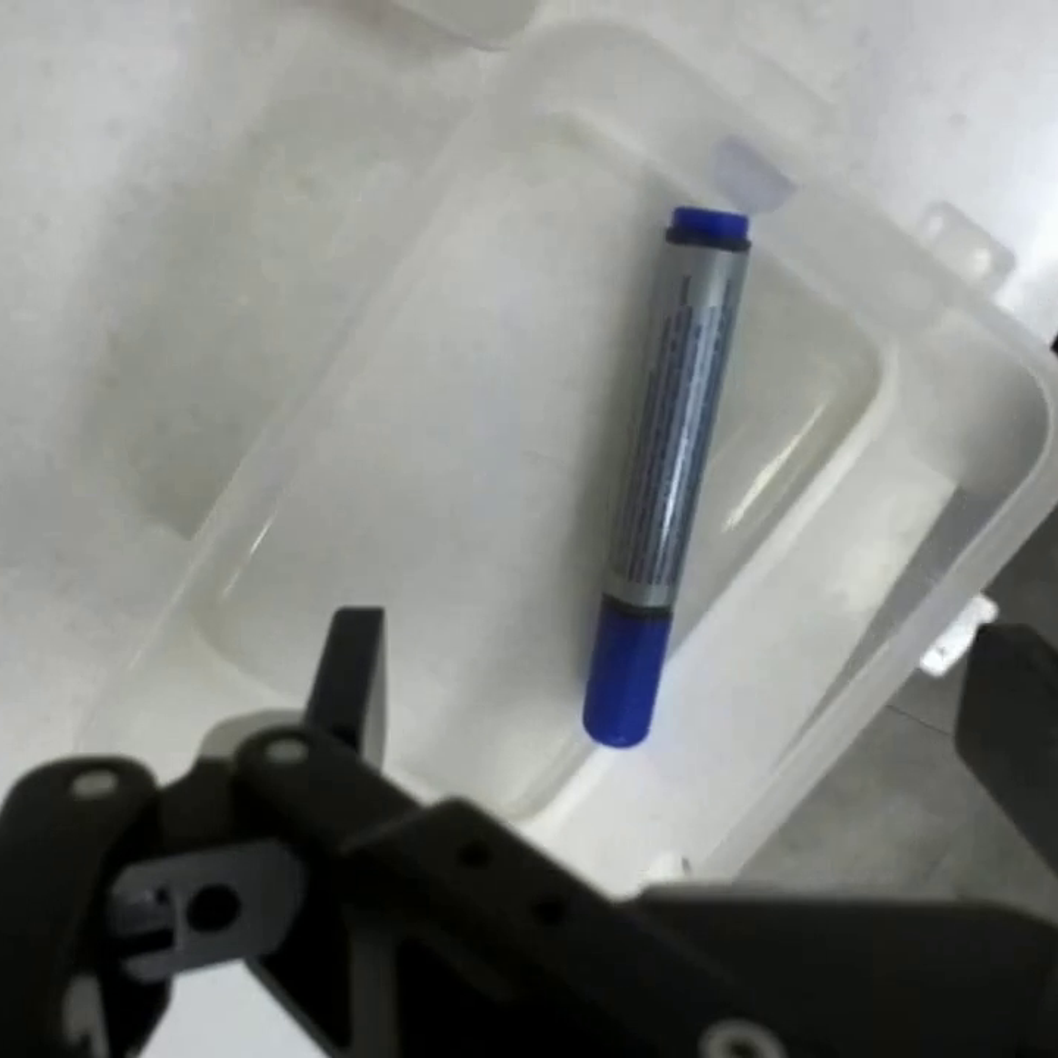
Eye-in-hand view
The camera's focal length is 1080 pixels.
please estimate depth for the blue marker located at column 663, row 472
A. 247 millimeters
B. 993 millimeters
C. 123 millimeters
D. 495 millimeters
A
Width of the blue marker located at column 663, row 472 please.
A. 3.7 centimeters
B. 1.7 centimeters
B
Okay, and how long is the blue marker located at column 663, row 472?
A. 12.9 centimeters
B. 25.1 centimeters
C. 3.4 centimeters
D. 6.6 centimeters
A
